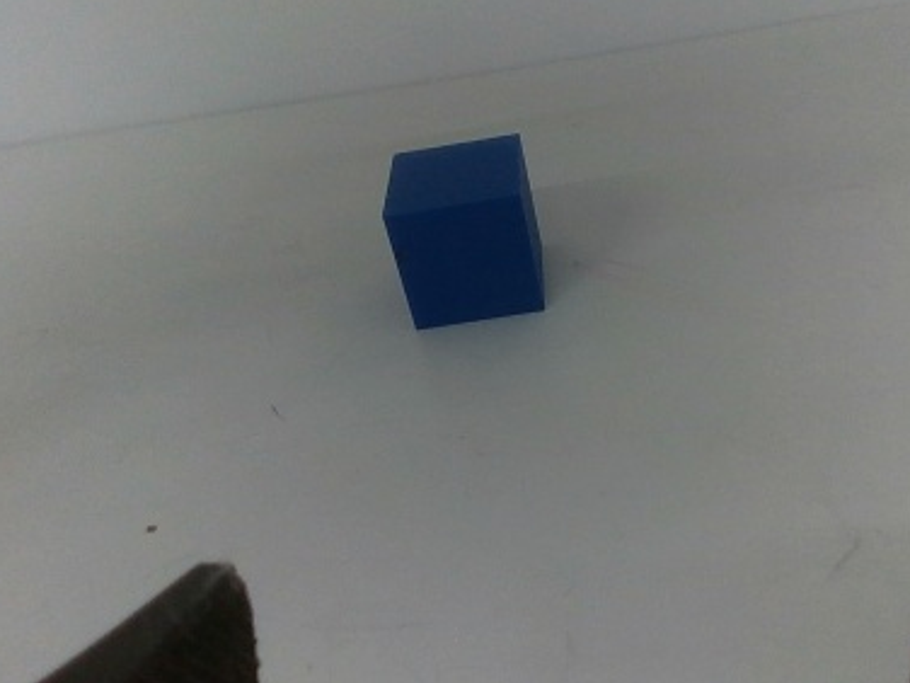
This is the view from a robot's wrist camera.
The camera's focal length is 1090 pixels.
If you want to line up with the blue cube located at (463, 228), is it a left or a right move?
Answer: Left.
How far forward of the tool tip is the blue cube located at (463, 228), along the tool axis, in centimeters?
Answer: 28.7 cm.
